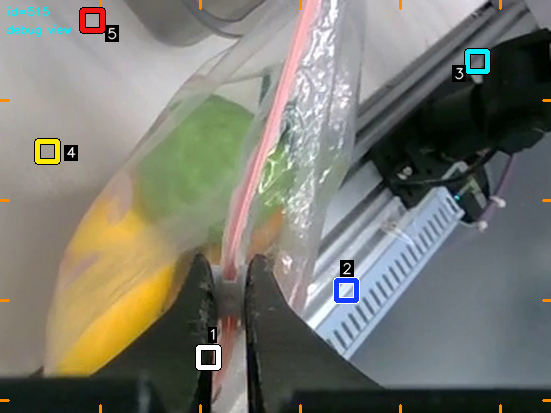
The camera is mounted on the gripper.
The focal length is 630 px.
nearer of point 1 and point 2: point 1
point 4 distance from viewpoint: 16.0 inches
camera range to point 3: 28.7 inches
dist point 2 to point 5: 11.6 inches
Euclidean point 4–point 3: 20.3 inches
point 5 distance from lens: 17.5 inches
